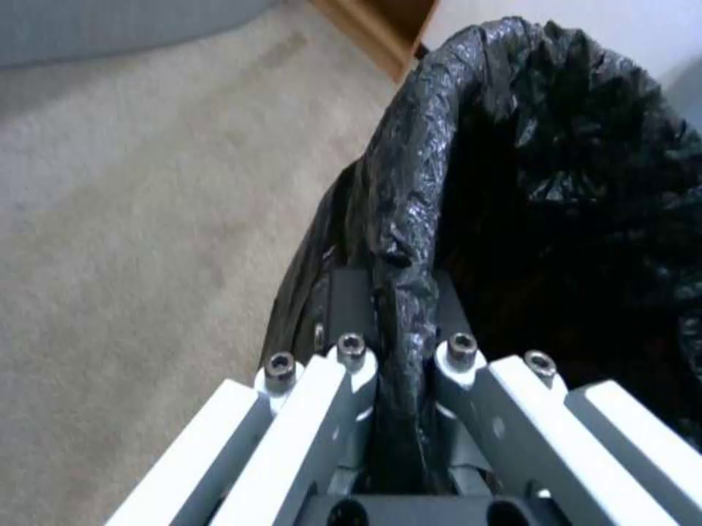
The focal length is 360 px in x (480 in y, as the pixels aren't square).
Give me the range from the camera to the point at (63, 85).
0.527 meters.
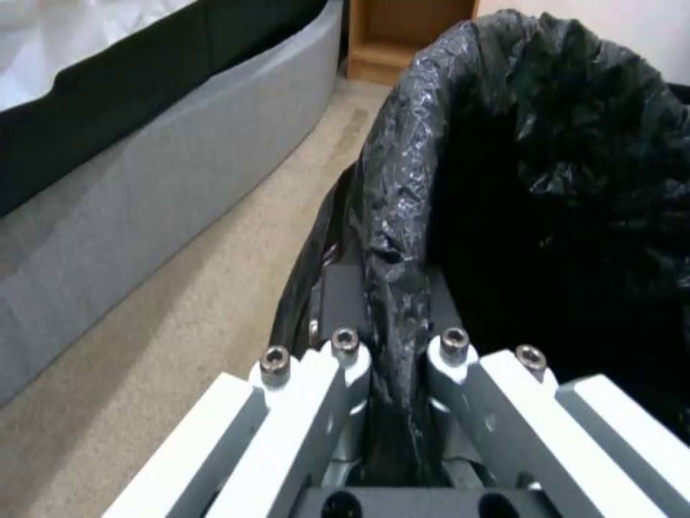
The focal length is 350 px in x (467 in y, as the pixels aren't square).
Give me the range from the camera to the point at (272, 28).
0.749 meters.
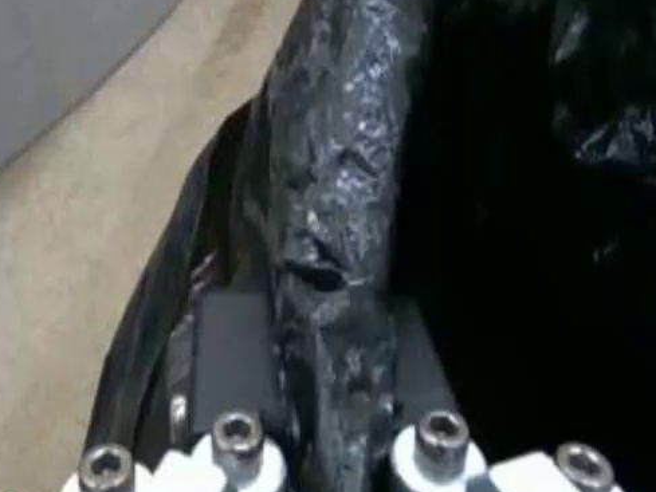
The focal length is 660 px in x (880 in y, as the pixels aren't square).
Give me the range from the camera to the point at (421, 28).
0.132 meters.
